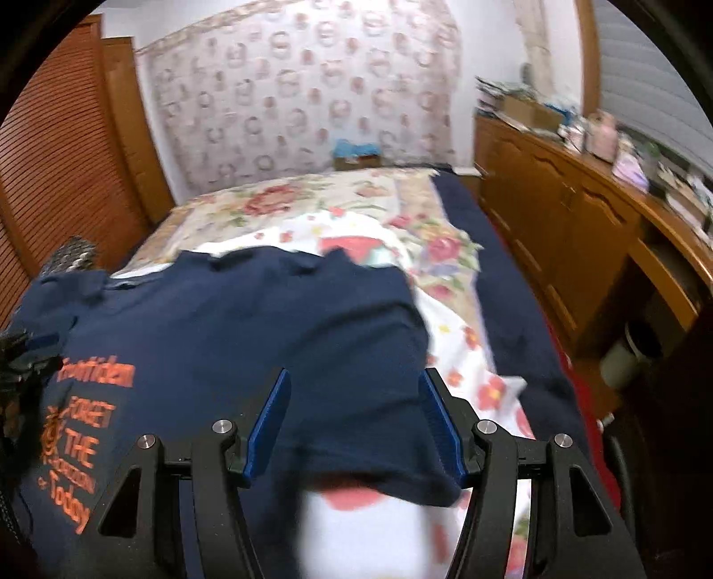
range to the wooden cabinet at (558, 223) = 98 centimeters.
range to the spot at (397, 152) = 172 centimeters.
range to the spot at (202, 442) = 6 centimeters.
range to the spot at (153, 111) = 129 centimeters.
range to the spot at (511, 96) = 113 centimeters.
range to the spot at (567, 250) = 95 centimeters.
